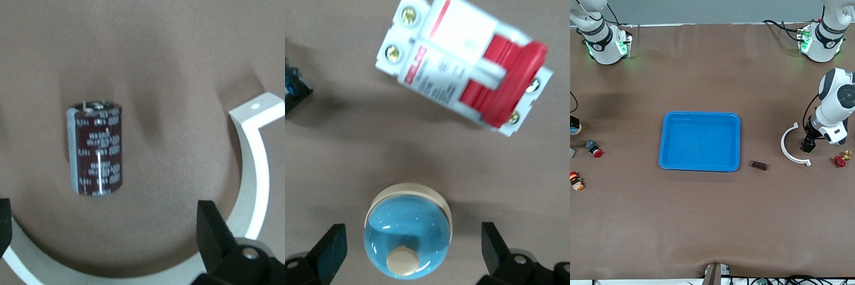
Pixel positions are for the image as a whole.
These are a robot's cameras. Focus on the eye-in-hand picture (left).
Q: Under 3 in from my fingertips to the dark electrolytic capacitor at column 97, row 147? Return a boolean.
A: true
